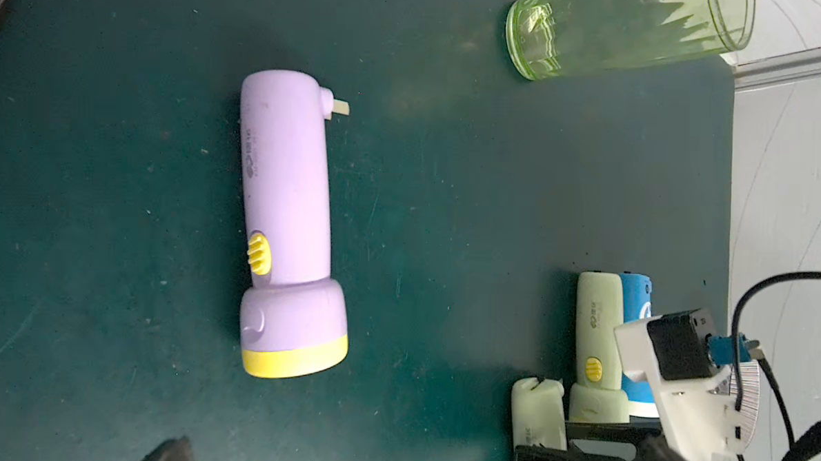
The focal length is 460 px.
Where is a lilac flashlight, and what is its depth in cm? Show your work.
Position in the image: (294, 306)
Endpoints: (293, 376), (294, 72)
Size in pixels = sqrt((294 - 293)^2 + (376 - 72)^2) = 304 px
True size: about 12.0 cm
Distance = focal length * true size / size in pixels = 460 * 12.0 / 304 = 18.2 cm
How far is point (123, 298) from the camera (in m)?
0.185
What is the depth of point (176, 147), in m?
0.198
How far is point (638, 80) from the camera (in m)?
0.494
